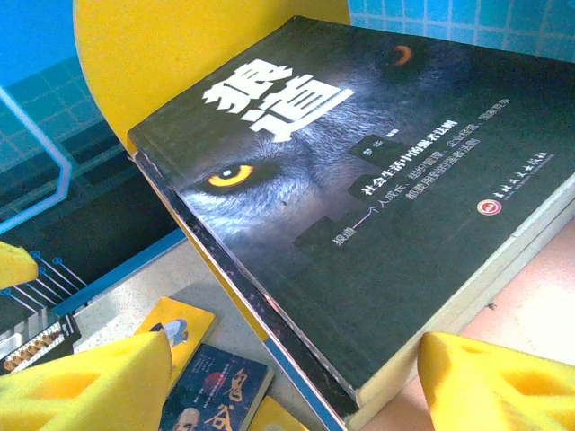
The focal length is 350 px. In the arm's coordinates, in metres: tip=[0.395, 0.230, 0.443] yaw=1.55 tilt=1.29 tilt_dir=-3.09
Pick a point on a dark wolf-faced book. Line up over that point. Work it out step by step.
Dark wolf-faced book: pixel (372, 171)
Spot straight below the gripper: (297, 356)
Gap right in the image ≈ 0.031 m
Gap up in the image ≈ 0.059 m
Image right, in the arm's axes = (cos(yaw), sin(yaw)) = (cos(1.55), sin(1.55)) = (0.021, 1.000)
Image up, in the arm's axes = (-sin(yaw), cos(yaw)) = (-1.000, 0.021)
Move = gap right · image right + gap up · image up = 0.031 · (0.021, 1.000) + 0.059 · (-1.000, 0.021) = (-0.058, 0.032) m
Target = tip + move = (0.395, 0.230) + (-0.058, 0.032) = (0.337, 0.262) m
Length of the move = √((-0.058)² + 0.032²) = 0.066 m
Lined up before moving (within 0.02 m)? 0.066 ≥ 0.02, so no
